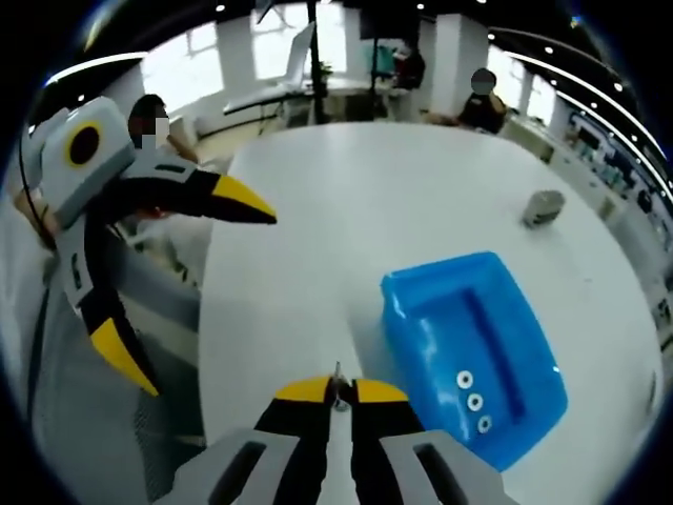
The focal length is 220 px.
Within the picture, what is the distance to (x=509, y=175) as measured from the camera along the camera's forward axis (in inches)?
16.13

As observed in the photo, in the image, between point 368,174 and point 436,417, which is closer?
point 436,417

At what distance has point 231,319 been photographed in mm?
197

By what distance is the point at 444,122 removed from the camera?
1.697m

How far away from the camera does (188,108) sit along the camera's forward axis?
2.444m

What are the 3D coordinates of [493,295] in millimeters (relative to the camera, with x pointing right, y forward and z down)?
(145, 173, 24)

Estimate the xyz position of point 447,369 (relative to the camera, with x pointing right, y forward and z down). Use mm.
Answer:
(92, 161, 86)

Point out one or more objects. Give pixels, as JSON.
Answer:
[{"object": "tweezers", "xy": [338, 378]}]

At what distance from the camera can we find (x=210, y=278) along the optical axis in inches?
8.96

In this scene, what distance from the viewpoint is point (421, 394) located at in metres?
0.124

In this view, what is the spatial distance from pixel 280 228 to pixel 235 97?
13.169 ft

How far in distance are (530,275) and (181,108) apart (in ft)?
15.233

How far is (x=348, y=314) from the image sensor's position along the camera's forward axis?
0.202m

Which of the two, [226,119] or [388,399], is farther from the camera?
[226,119]

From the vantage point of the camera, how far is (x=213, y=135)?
3.061 m

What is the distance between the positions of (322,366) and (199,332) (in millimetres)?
129

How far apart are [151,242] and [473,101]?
8.769 feet

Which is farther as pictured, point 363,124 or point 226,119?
point 226,119
